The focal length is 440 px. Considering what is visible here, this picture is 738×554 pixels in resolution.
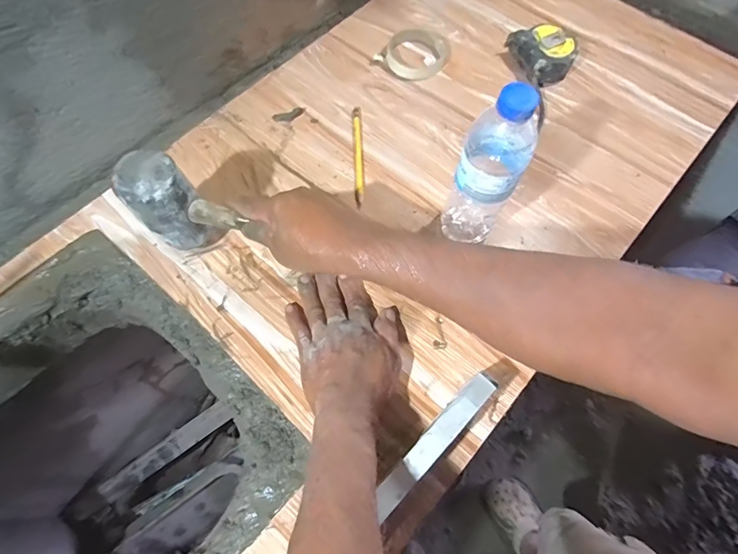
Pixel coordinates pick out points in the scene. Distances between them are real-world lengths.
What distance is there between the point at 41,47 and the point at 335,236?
0.355 metres

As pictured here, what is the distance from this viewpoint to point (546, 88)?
0.657 metres

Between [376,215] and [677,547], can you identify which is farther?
[677,547]

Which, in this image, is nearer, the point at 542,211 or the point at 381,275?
the point at 381,275

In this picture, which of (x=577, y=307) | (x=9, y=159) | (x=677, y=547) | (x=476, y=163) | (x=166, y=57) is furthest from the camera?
(x=677, y=547)

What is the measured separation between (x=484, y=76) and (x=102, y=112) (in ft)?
1.737

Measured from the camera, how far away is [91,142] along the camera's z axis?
54.1cm

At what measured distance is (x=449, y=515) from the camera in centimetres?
125.6

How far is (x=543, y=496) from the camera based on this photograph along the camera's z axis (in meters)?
1.289

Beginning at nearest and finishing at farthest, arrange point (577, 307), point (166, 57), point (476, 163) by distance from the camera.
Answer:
1. point (577, 307)
2. point (476, 163)
3. point (166, 57)

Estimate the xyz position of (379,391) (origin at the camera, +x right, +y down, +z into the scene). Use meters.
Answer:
(0.010, 0.110, 0.420)

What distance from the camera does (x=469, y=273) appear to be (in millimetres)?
324

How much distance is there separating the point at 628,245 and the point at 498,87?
0.301 metres

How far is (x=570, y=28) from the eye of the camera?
28.92 inches

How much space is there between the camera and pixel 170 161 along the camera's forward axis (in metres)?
0.424

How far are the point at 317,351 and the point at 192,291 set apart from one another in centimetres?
17.7

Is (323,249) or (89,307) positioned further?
(89,307)

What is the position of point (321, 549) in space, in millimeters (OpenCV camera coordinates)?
(-32, 182, 292)

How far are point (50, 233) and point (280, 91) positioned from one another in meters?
0.362

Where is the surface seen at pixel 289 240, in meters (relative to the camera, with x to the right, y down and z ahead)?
(-0.072, -0.033, 0.395)

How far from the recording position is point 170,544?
4.145 ft

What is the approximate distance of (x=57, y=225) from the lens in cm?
57.4

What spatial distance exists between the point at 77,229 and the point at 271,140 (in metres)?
0.272
